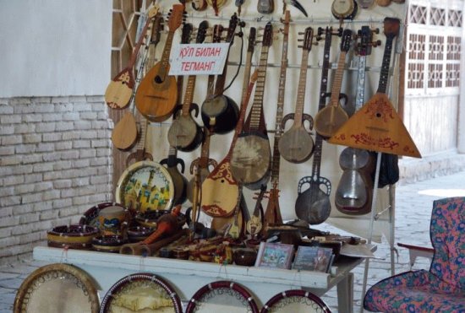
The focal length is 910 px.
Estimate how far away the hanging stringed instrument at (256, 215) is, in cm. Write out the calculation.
Opposite edges: (266, 186), (248, 234)
True span ≈ 24.6 cm
Apparent span = √((266 − 248)² + (234 − 186)²) = 51 px
Depth = focal length × true span ÷ apparent span = 910 × 24.6 ÷ 51 = 438.9 cm
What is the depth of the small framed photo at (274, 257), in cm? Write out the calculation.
Opposite edges: (257, 255), (293, 255)
True span ≈ 15.3 cm
Apparent span = 293 − 257 = 36 px
Depth = focal length × true span ÷ apparent span = 910 × 15.3 ÷ 36 = 386.8 cm
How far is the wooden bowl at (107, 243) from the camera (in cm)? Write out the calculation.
Opposite edges: (92, 240), (126, 242)
True span ≈ 15.0 cm
Apparent span = √((126 − 92)² + (242 − 240)²) = 34 px
Depth = focal length × true span ÷ apparent span = 910 × 15.0 ÷ 34 = 401.5 cm
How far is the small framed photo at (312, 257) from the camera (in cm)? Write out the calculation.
Opposite edges: (294, 256), (333, 260)
True span ≈ 16.0 cm
Apparent span = √((333 − 294)² + (260 − 256)²) = 39 px
Depth = focal length × true span ÷ apparent span = 910 × 16.0 ÷ 39 = 373.3 cm
